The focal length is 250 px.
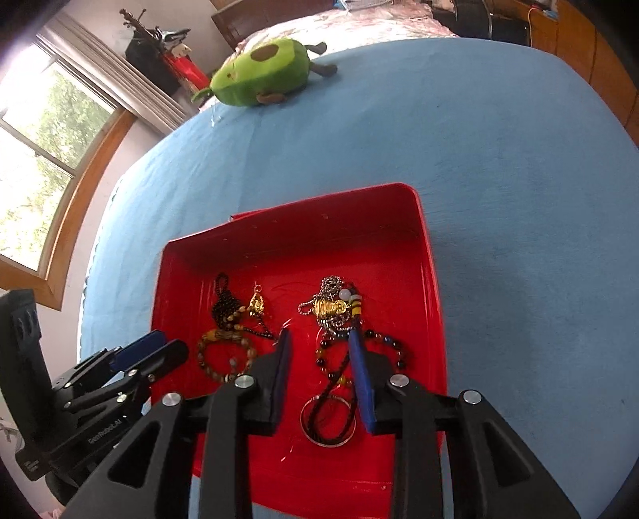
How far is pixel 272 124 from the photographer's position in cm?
32.1

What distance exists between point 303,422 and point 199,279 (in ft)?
0.642

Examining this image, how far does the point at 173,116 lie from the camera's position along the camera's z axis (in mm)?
1383

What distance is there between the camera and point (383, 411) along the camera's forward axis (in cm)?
6.6

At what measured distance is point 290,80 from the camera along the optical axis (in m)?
0.303

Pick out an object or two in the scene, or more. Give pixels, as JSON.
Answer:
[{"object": "multicoloured bead bracelet", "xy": [385, 340]}, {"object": "clear ring", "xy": [328, 435]}, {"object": "silver chain", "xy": [331, 287]}]

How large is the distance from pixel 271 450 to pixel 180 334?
6.09 inches

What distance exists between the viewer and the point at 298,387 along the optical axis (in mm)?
198

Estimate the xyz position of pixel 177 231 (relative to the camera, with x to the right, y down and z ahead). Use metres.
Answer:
(-0.220, -0.062, 0.330)

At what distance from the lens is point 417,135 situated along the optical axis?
225 mm

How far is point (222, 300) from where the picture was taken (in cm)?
24.2

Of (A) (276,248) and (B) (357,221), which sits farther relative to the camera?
(A) (276,248)

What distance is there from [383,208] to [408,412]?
140mm

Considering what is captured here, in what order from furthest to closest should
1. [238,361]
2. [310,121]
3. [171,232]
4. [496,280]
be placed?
[171,232], [310,121], [238,361], [496,280]

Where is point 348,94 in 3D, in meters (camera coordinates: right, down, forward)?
(0.041, -0.256, 0.285)

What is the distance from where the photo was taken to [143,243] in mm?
371

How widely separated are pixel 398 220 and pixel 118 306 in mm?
505

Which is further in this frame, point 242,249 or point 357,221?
point 242,249
